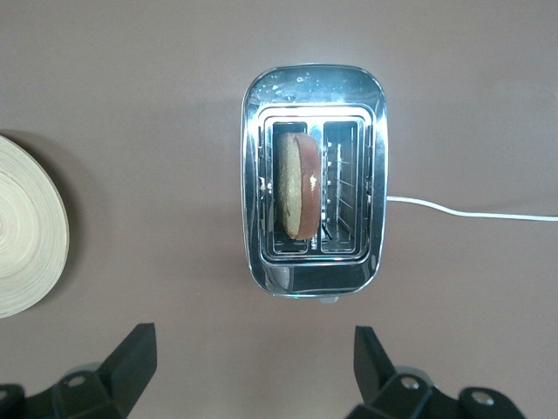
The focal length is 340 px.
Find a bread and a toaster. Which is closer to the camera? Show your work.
Bread: at (299, 170), depth ≈ 30.8 cm
Toaster: at (334, 104), depth ≈ 34.1 cm
Comparison: 30.8 < 34.1
Closer to the camera: bread
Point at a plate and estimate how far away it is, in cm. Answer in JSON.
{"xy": [33, 218], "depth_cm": 52.7}
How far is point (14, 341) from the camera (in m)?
0.581
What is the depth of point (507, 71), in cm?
51.5
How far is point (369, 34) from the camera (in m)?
0.503
